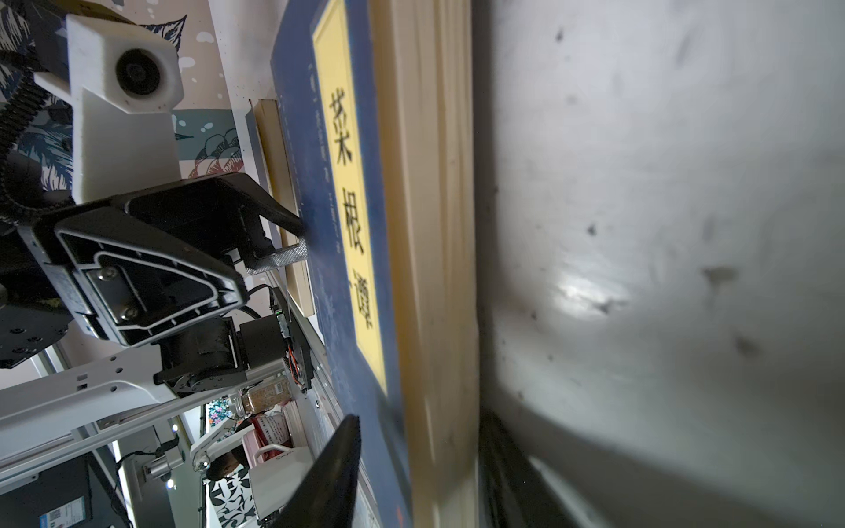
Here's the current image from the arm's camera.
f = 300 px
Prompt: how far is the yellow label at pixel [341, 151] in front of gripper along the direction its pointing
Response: 2.3 cm along the approach axis.

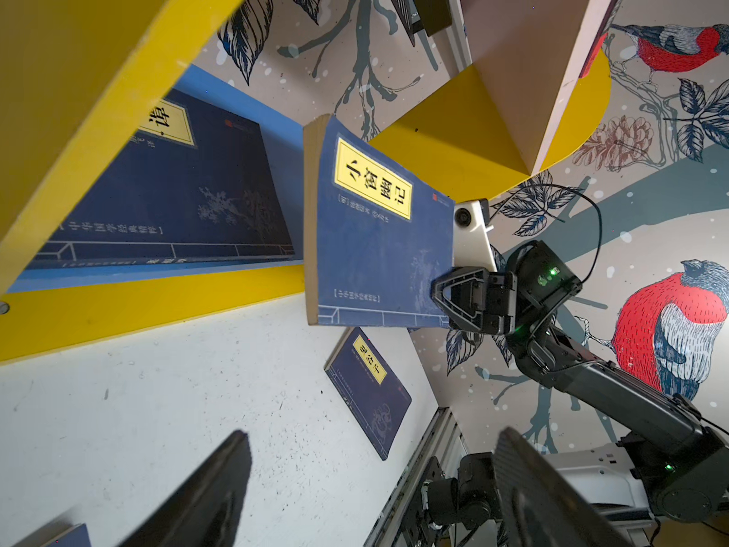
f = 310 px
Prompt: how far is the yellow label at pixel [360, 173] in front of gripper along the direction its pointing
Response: 16.6 cm along the approach axis.

